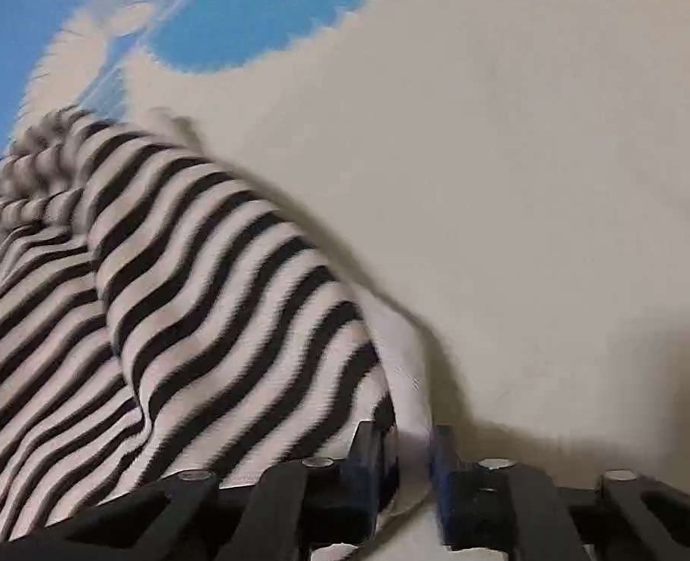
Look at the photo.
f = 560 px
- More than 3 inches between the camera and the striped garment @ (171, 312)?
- yes
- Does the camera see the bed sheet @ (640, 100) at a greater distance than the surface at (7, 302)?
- no
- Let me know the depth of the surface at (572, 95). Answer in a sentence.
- The range from the camera to the surface at (572, 95) is 201 millimetres.
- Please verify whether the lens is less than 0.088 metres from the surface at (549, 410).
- no
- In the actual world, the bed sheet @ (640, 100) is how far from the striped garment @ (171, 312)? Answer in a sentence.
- Taking depth into account, the bed sheet @ (640, 100) and the striped garment @ (171, 312) are 192 millimetres apart.
